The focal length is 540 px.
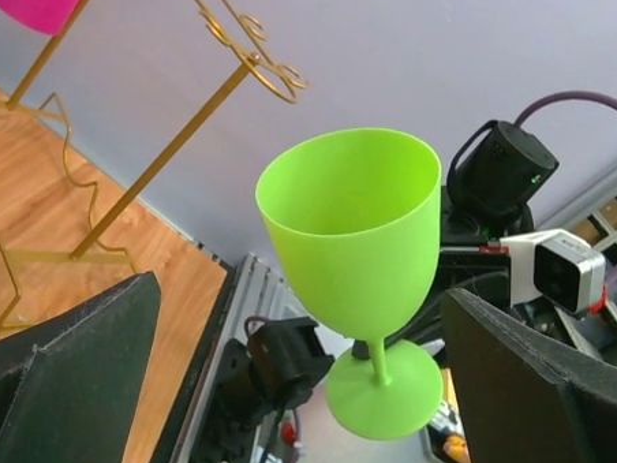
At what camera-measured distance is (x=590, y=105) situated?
74.2 cm

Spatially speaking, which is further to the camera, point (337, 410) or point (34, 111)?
point (34, 111)

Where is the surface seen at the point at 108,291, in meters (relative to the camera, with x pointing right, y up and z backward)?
(-0.047, -0.014, -0.125)

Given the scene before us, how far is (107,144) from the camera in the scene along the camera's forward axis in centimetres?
83.4

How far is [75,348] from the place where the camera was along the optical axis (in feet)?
0.313

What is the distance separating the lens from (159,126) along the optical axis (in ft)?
2.670

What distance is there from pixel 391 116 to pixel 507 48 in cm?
17.9

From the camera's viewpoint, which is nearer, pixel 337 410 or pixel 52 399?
pixel 52 399

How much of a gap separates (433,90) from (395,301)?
0.572 m

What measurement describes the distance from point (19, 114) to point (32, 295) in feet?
0.994

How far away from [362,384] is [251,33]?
0.347 meters

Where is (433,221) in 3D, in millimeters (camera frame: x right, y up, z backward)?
(54, 4, -232)

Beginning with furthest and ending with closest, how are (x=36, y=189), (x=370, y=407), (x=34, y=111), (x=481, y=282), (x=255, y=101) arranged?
(x=255, y=101) > (x=34, y=111) > (x=36, y=189) > (x=481, y=282) > (x=370, y=407)

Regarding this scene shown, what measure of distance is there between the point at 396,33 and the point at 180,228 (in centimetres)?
46.1

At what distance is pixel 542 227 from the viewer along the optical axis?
83.0cm

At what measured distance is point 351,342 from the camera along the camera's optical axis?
0.624 metres

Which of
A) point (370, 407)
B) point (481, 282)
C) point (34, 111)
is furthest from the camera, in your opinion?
point (34, 111)

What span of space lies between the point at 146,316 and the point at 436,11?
67.7 centimetres

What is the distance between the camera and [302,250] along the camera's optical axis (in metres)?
0.225

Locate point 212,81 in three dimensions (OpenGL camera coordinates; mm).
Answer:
(-141, 220, -774)

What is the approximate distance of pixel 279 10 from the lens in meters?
0.716

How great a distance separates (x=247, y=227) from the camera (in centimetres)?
88.7

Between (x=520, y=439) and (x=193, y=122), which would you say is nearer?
(x=520, y=439)
